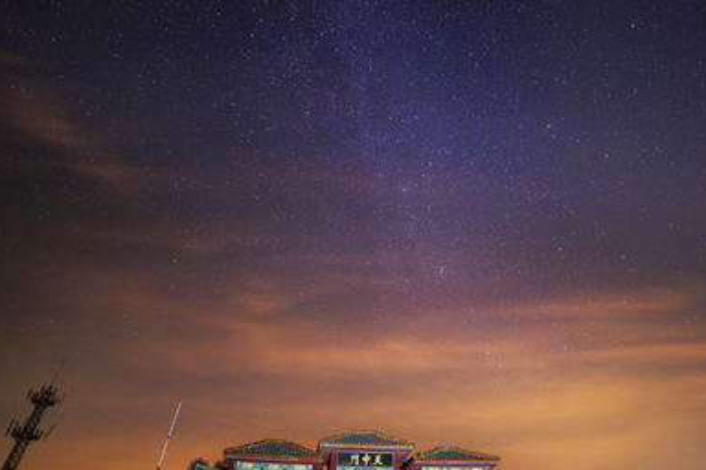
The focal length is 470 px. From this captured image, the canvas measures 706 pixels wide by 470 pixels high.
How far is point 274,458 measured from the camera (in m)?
28.3

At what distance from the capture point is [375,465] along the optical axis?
28.1 m

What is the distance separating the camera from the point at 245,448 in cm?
2867

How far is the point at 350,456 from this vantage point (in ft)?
93.5

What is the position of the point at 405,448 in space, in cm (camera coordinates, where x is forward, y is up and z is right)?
(2889, -1436, 351)

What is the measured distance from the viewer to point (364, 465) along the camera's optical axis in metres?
28.2

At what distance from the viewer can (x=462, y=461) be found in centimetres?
2890

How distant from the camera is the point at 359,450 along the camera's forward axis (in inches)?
1126

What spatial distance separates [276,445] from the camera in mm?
29099

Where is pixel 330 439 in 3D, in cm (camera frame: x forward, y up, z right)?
(2890, -1343, -121)

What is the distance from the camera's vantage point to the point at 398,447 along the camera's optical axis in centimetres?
2873
